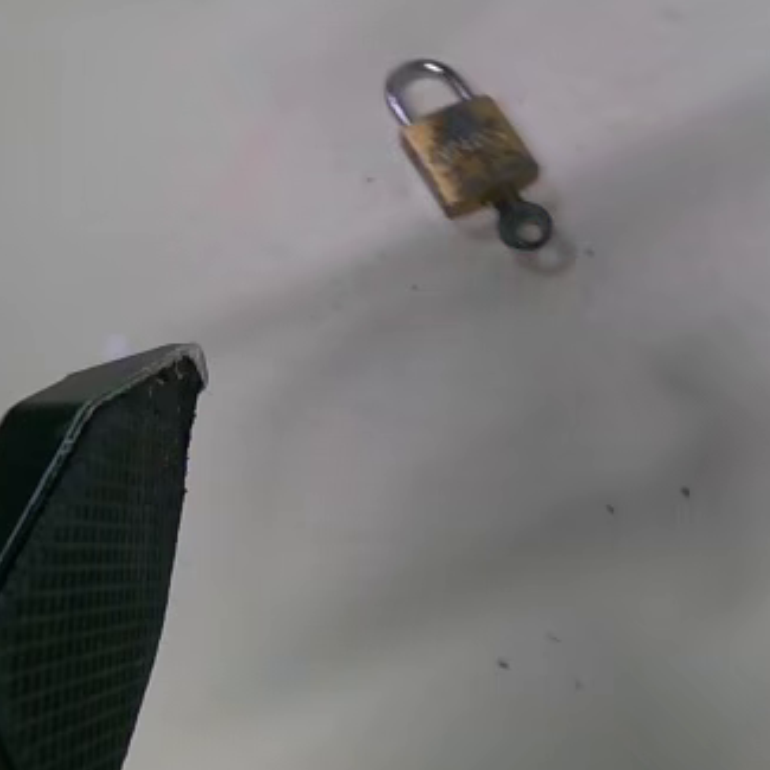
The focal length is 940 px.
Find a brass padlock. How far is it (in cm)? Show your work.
Location: (465, 148)
Endpoints: (426, 184), (512, 129)
Size in the image = sqrt((512 - 426)**2 + (184 - 129)**2) = 102 px
Actual size ~ 2.3 cm
Distance from the camera = focal length * actual size / size in the image = 940 * 2.3 / 102 = 21.2 cm
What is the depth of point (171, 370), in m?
0.09
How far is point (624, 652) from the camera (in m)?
0.15
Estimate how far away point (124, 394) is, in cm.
8.0
